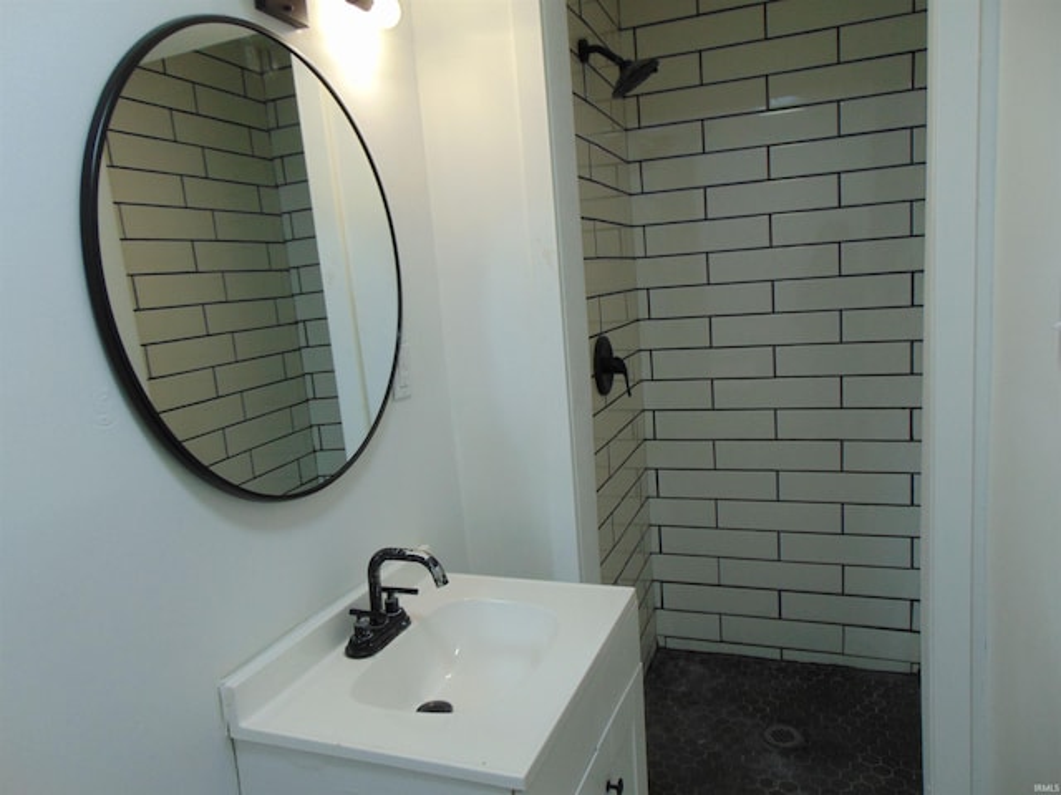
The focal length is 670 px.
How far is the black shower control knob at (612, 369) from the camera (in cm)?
181.6
